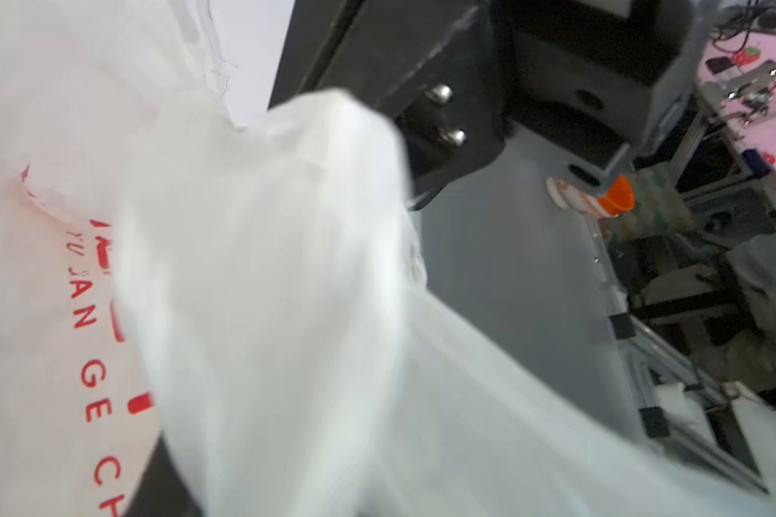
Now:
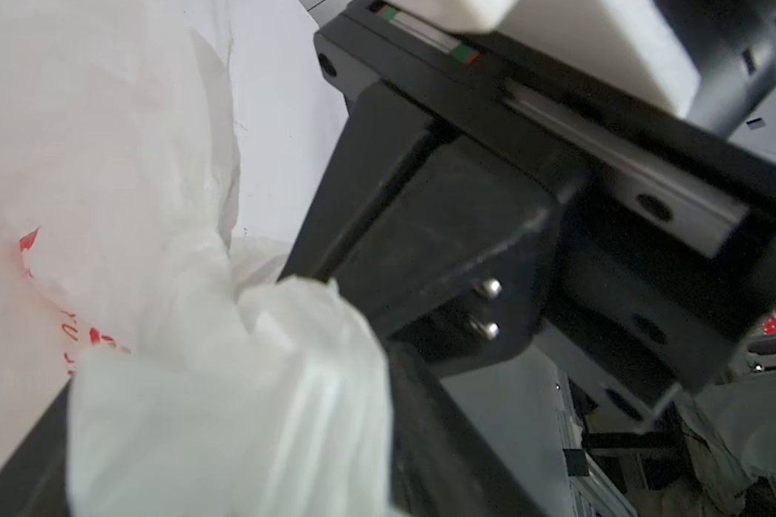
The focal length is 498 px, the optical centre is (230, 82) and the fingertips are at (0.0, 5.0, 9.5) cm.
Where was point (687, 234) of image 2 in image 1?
[604, 1]
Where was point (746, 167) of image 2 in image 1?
out of view
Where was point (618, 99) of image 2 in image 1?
out of view
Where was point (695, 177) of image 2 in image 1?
out of view
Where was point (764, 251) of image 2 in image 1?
out of view
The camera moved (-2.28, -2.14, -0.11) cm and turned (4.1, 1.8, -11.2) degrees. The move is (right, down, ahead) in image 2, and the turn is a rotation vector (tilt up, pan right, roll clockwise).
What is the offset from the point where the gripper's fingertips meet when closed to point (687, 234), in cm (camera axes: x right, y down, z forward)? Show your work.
Match in image 1: (604, 1)
Lens distortion: small, but non-square pixels can throw off triangulation
Depth ~ 9.2 cm
Right of the camera ~ 8.4 cm
Down from the camera ~ 2.6 cm
From the fingertips = (right, down, depth) - fingertips = (8.4, 2.6, 9.2) - (0.0, 5.0, 9.5) = (8.4, -2.4, -0.3) cm
Between the fingers? no
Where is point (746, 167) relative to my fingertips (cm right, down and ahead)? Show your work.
Match in image 1: out of view, so can't triangulate
Depth ~ 8.6 cm
Right of the camera = (x - centre x) * depth / focal length = (746 - 230) * 8.6 / 498 = 8.9 cm
Down from the camera = (y - centre y) * depth / focal length = (167 - 82) * 8.6 / 498 = 1.5 cm
From the fingertips = (right, down, depth) - fingertips = (8.9, 1.5, 8.6) - (0.0, 5.0, 9.5) = (8.9, -3.5, -0.9) cm
Between the fingers? no
